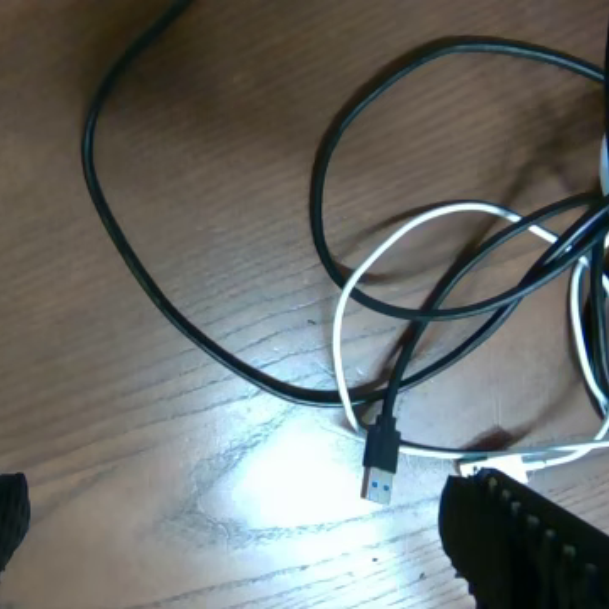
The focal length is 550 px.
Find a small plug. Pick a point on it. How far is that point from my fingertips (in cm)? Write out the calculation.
Where the fingertips would meet: at (231, 499), depth ≈ 9.5 cm
Small plug: at (381, 440), depth ≈ 22.3 cm
Forward = object depth − fingertip depth = 22.3 − 9.5 = 12.8 cm
Right of the fingertips ≈ 6.0 cm
Down from the fingertips ≈ 2.1 cm
Straight-line distance = √(forward² + right² + down²) = √(12.8² + 6.0² + 2.1²) = 14.3 cm
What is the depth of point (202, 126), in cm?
22.2
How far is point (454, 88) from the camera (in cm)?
21.9
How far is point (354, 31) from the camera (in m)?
0.215
